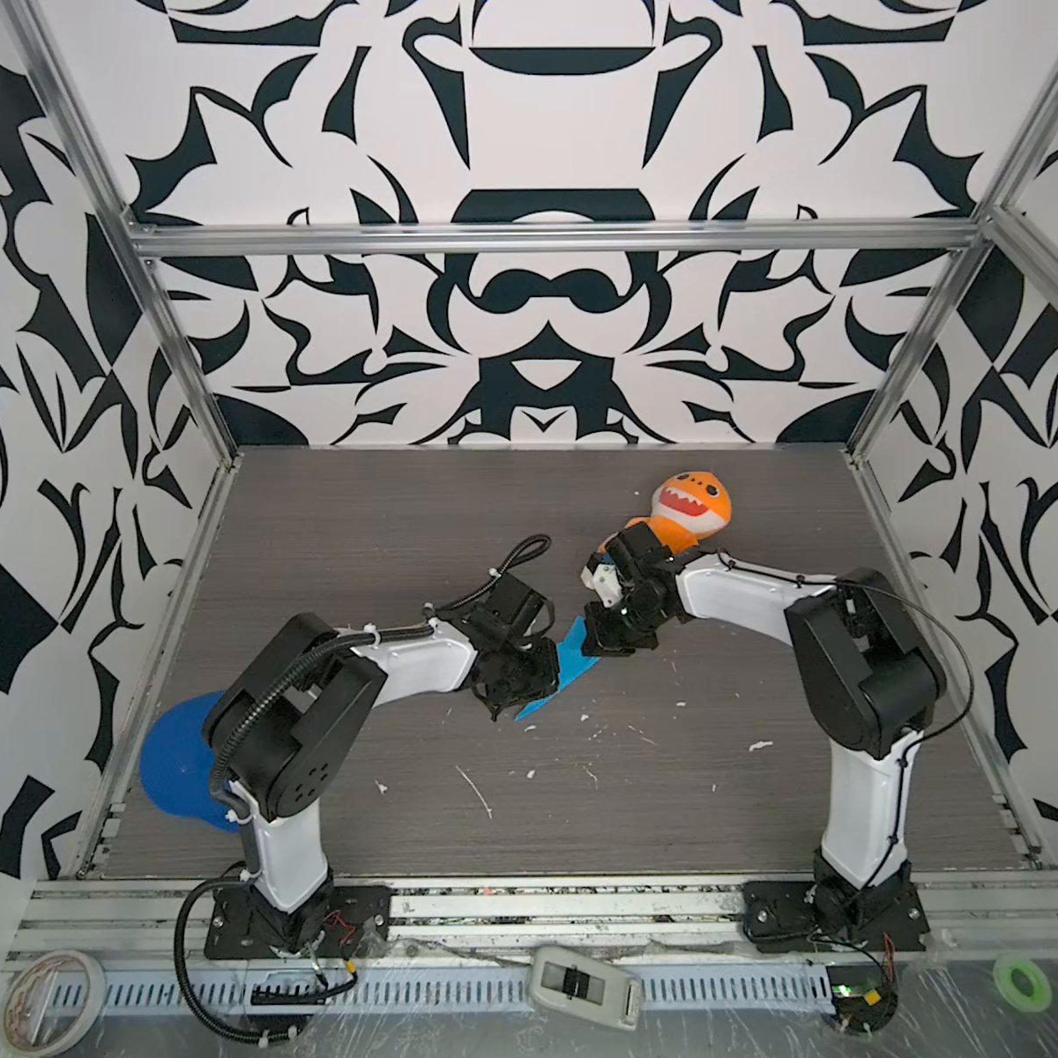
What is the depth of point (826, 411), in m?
1.231
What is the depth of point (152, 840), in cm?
82.1
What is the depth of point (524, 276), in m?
1.034
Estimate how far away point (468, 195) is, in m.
0.929
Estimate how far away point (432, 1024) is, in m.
0.695
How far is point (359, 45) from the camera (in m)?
0.788
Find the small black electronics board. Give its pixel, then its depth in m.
(865, 1000), 0.714 m
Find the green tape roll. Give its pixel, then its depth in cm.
(1004, 965), 72.6 cm
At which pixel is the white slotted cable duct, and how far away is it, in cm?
(183, 994), 69.2 cm
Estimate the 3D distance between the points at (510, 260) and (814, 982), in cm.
99.3
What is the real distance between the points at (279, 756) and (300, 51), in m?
0.794
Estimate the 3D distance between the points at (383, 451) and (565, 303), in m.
0.433
